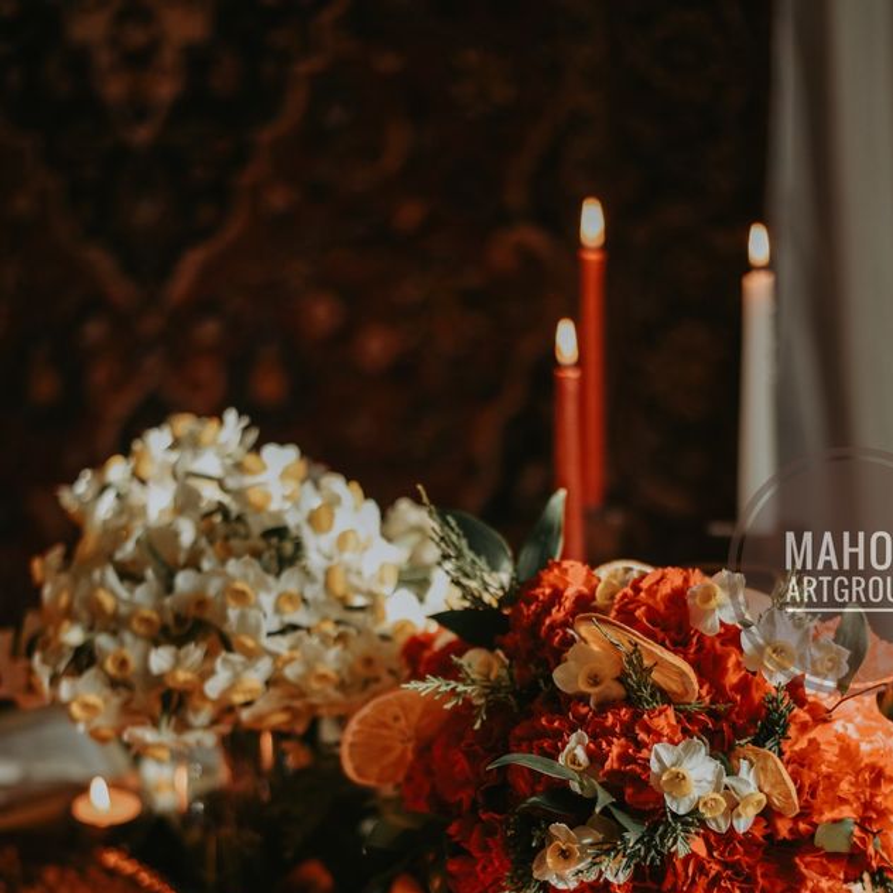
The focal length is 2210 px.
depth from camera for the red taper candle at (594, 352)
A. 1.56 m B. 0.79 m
A. 1.56 m
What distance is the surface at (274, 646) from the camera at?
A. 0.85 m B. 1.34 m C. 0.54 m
B. 1.34 m
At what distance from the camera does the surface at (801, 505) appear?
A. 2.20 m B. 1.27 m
B. 1.27 m
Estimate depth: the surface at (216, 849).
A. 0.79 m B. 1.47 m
B. 1.47 m
